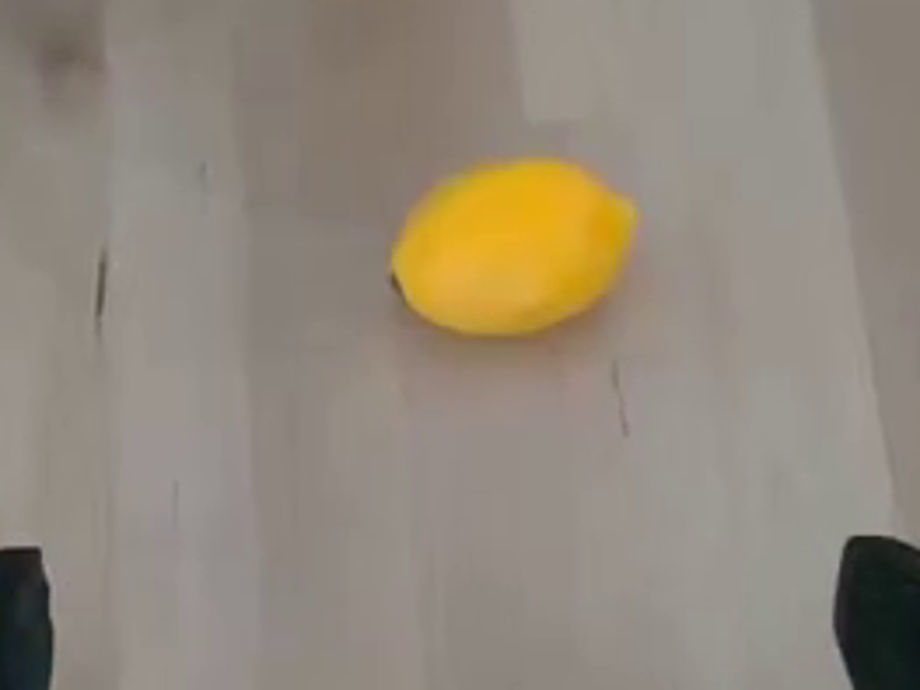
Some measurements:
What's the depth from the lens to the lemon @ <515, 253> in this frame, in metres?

0.317 metres

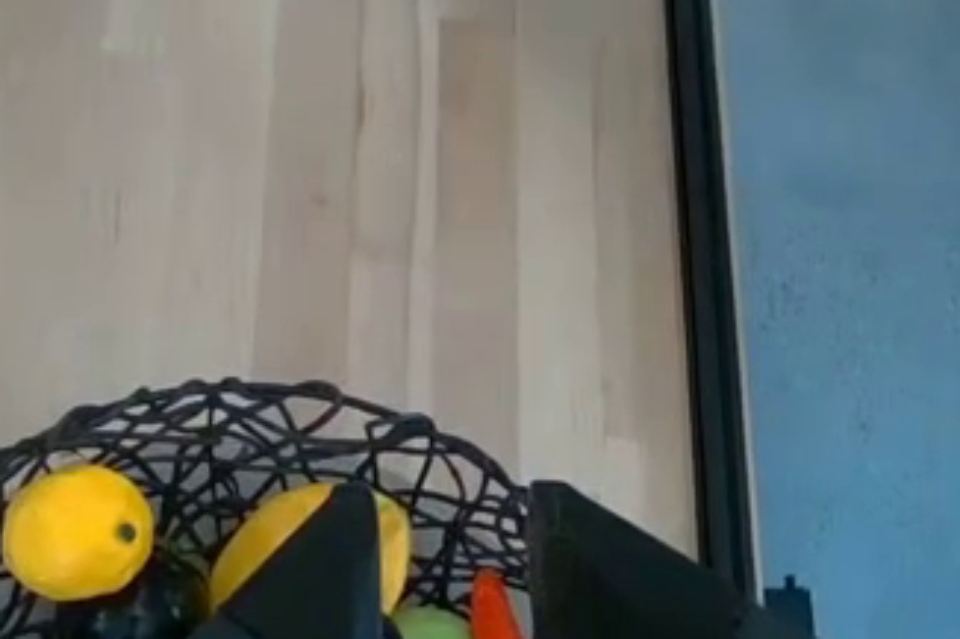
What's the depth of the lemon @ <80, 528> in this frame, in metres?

0.340 metres

